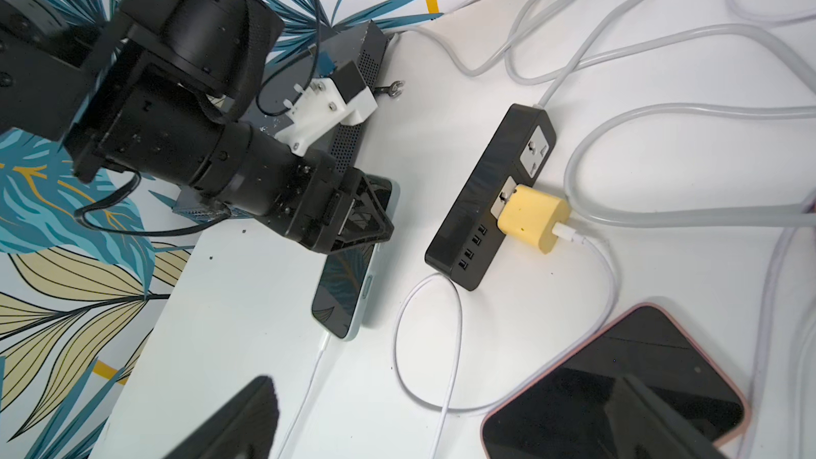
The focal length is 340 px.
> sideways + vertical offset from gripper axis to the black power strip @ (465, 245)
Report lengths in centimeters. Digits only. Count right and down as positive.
+1.7, +6.8
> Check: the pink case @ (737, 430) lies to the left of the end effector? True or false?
False.
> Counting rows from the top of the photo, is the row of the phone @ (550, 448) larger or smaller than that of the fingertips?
Larger.
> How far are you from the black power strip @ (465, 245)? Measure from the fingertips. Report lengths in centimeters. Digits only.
18.3
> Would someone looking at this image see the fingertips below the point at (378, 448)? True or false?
False.
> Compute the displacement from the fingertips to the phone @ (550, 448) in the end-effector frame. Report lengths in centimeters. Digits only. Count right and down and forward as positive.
+6.7, +14.2, +6.7
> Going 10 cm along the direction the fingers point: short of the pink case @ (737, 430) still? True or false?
False.
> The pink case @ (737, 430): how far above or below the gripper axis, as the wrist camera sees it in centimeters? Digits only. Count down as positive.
+9.5
